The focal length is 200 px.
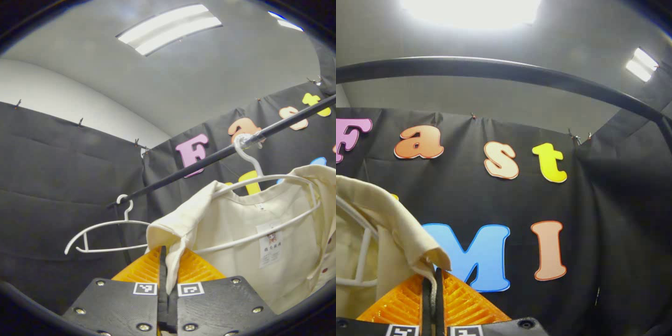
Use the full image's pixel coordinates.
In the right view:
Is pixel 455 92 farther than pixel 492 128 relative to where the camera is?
Yes

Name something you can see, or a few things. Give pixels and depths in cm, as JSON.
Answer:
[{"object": "black clothes rail", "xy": [470, 69], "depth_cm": 13.1}]

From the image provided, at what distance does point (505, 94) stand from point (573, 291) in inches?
90.54

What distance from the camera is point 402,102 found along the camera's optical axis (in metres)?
2.218

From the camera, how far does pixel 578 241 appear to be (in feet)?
2.637

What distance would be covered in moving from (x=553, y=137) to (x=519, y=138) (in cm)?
26.6

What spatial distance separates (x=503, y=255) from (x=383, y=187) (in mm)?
546

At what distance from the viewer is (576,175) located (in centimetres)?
106.0

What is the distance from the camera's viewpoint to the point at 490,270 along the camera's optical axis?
60.9cm

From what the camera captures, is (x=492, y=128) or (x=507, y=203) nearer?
(x=507, y=203)

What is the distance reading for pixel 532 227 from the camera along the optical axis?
77.8 centimetres

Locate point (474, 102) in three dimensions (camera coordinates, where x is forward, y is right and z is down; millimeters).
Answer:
(2411, -319, -955)

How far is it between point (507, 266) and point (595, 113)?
261.8 centimetres

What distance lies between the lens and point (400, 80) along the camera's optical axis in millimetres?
1915

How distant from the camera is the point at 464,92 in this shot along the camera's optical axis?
2254mm

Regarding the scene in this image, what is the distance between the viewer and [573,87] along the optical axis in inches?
5.91

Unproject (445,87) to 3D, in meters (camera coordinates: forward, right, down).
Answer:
(2.147, -0.618, -1.127)

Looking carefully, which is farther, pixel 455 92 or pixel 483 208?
pixel 455 92
